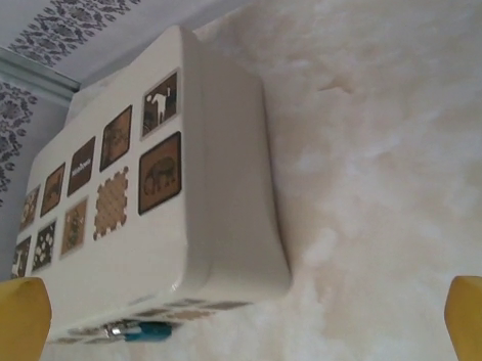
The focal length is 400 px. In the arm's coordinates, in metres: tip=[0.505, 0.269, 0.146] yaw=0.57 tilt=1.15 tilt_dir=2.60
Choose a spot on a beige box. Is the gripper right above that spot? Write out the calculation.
Beige box: at (148, 223)
Going straight down, the gripper lands at: (458, 328)
Error right in the picture ≈ -0.116 m
Error up in the picture ≈ 0.054 m
Picture right, in the arm's axes = (cos(yaw), sin(yaw)) = (cos(0.57), sin(0.57)) = (0.842, 0.540)
Picture up, in the arm's axes = (-sin(yaw), cos(yaw)) = (-0.540, 0.842)
Move = error right · picture right + error up · picture up = -0.116 · (0.842, 0.540) + 0.054 · (-0.540, 0.842) = (-0.127, -0.017) m
New position = tip + move = (0.505, 0.269) + (-0.127, -0.017) = (0.378, 0.252) m
Distance to move = √((-0.127)² + (-0.017)²) = 0.128 m
Lined up (within 0.02 m)? 0.128 ≥ 0.02, so no
